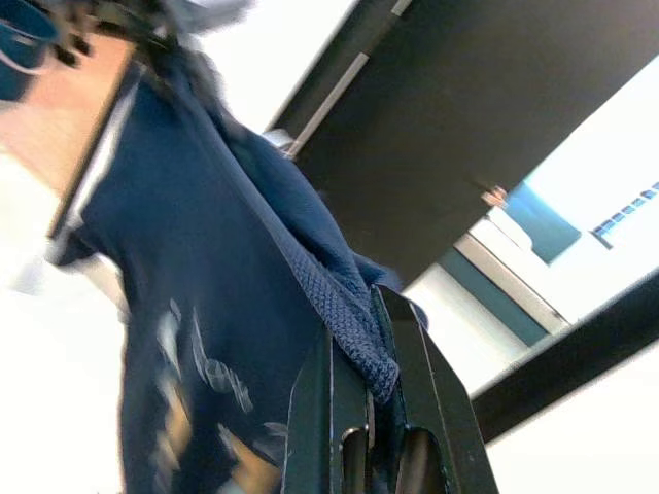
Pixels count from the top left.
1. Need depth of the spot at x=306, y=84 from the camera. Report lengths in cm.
83.2 cm.
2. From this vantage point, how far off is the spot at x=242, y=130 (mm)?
143 mm.
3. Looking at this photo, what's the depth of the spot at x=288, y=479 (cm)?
6.4 cm.
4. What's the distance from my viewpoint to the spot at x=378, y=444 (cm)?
7.3 cm.
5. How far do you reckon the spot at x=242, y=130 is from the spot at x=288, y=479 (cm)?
11.1 cm.
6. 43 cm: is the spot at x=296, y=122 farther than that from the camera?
Yes.
